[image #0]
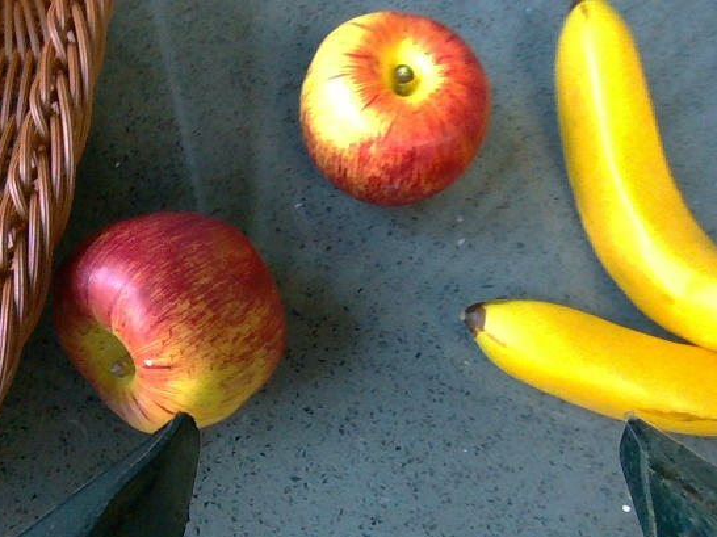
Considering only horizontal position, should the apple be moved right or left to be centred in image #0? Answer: right
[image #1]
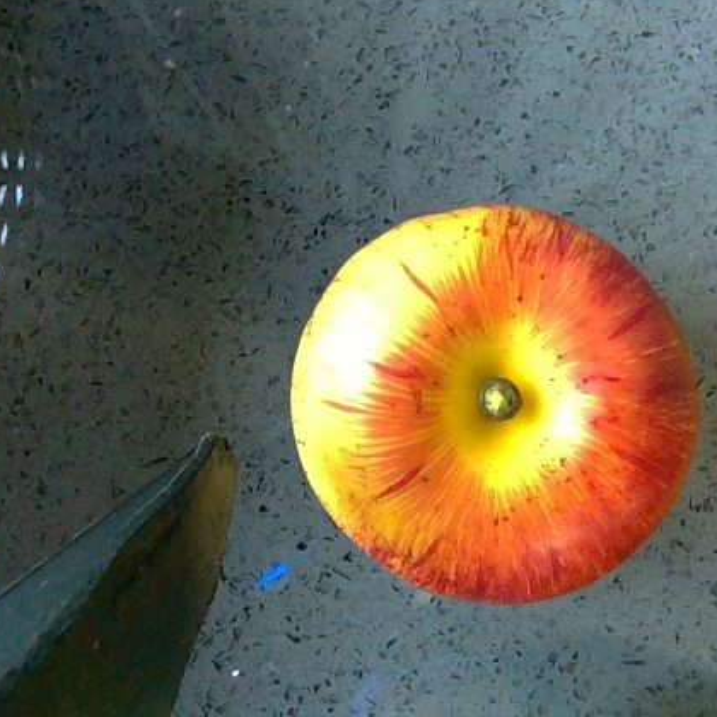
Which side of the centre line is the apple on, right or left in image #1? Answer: right
